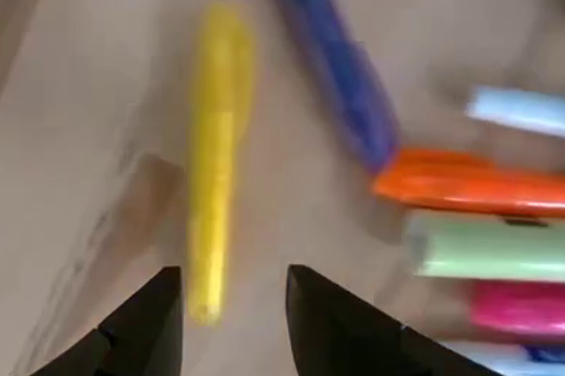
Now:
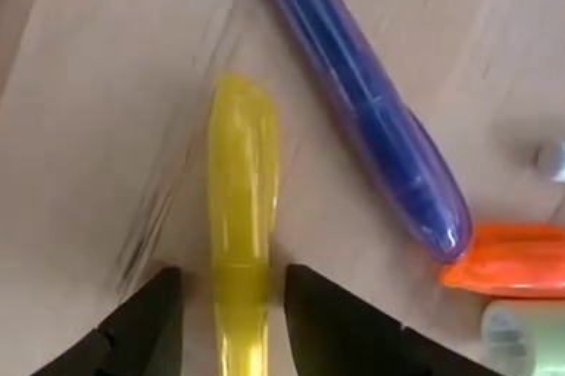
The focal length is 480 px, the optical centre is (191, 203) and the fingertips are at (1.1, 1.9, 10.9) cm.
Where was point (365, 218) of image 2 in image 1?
[318, 133]
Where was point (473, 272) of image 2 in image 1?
[395, 184]
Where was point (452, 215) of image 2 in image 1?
[382, 136]
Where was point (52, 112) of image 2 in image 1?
[73, 29]
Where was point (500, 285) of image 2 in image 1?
[417, 196]
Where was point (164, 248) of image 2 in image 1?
[153, 144]
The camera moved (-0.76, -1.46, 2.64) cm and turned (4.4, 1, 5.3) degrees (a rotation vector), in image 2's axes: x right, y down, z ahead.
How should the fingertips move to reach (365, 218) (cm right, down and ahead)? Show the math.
Match in image 1: (318, 133)
Lens distortion: small
Corrected for the turn = (318, 133) rotated by (-4.4, -1, -5.3) degrees = (303, 160)
Parallax in x = 303 - 365 = -62 px
Pixels from centre = 303 - 191 = 112 px
Depth = (focal length × move right - pixels from centre × move ahead) / parallax = (480 × (-0.76) - 112 × 2.64) / (-62) = (-364.8 - 295.68) / (-62) = -660.48 / (-62) = 10.7 cm
Right of the camera = (x - centre x) × depth / focal length = (365 - 191) × 10.7 / 480 = 3.9 cm
Down from the camera = (y - centre y) × depth / focal length = (218 - 203) × 10.7 / 480 = 0.3 cm
From the fingertips = (right, down, depth) - fingertips = (3.9, 0.3, 10.7) - (1.1, 1.9, 10.9) = (2.8, -1.6, -0.2) cm
If I closed now, would that point be between the fingertips? maybe
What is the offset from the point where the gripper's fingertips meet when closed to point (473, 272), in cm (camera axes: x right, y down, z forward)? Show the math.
Match in image 1: (395, 184)
Lens distortion: small
Corrected for the turn = (395, 184) rotated by (-4.4, -1, -5.3) degrees = (384, 203)
Parallax in x = 384 - 473 = -89 px
Pixels from centre = 384 - 191 = 193 px
Depth = (focal length × move right - pixels from centre × move ahead) / parallax = (480 × (-0.76) - 193 × 2.64) / (-89) = (-364.8 - 509.52) / (-89) = -874.32 / (-89) = 9.8 cm
Right of the camera = (x - centre x) × depth / focal length = (473 - 191) × 9.8 / 480 = 5.8 cm
Down from the camera = (y - centre y) × depth / focal length = (272 - 203) × 9.8 / 480 = 1.4 cm
From the fingertips = (right, down, depth) - fingertips = (5.8, 1.4, 9.8) - (1.1, 1.9, 10.9) = (4.7, -0.5, -1.1) cm
If I closed now, would that point be between the fingertips? maybe
